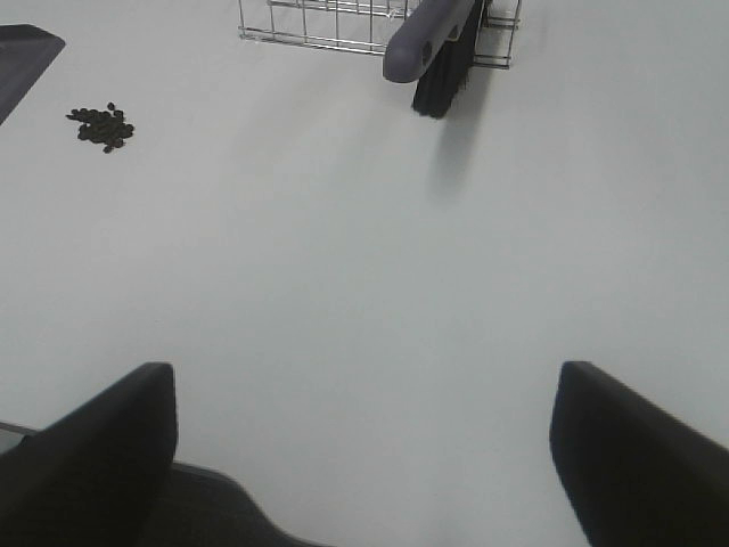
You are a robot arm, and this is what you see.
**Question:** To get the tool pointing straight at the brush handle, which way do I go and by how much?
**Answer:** Shift it 5.5 cm to the right and 8.0 cm up.

